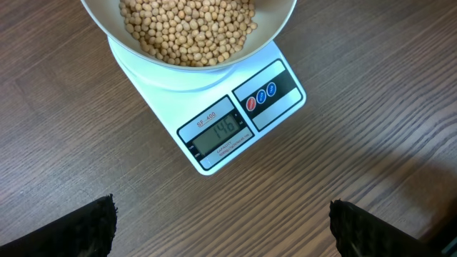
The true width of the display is 1.9 cm.
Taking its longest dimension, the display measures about 5.0 cm.
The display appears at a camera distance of 25.3 cm.
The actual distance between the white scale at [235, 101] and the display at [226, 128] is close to 3.1 cm.
